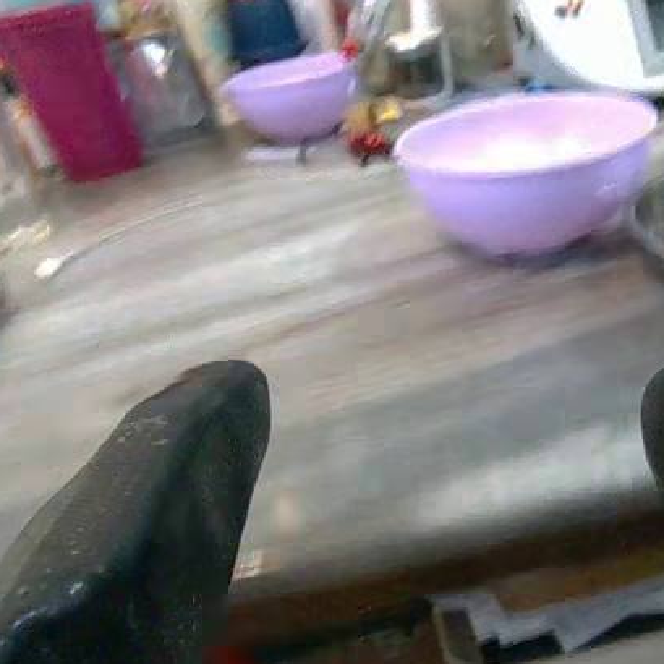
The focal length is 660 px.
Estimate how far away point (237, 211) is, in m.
0.502
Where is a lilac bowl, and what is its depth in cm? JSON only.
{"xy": [519, 174], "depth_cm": 30.0}
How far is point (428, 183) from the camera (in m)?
0.331
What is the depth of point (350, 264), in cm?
38.5
